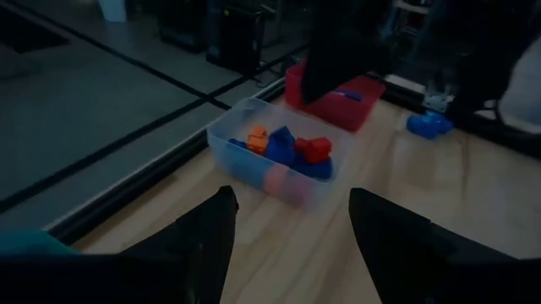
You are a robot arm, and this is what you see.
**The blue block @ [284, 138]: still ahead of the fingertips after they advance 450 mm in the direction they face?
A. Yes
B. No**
B.

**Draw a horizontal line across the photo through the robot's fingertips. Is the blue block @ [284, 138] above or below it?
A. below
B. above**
B.

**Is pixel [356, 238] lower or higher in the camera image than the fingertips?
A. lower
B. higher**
A.

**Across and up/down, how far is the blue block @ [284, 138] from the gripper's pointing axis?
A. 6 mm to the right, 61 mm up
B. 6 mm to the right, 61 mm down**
B.

